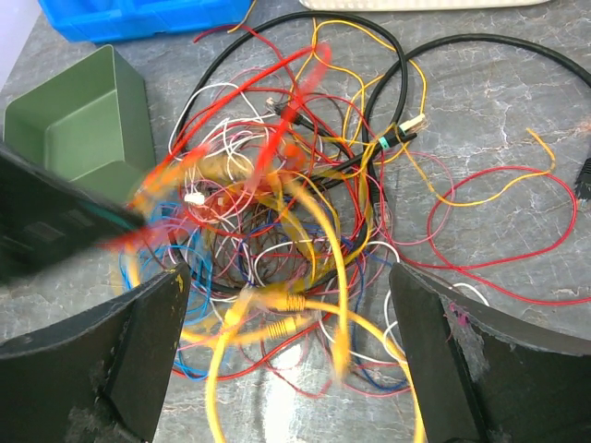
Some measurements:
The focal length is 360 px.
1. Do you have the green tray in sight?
yes
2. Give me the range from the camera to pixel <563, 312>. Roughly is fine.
10 inches
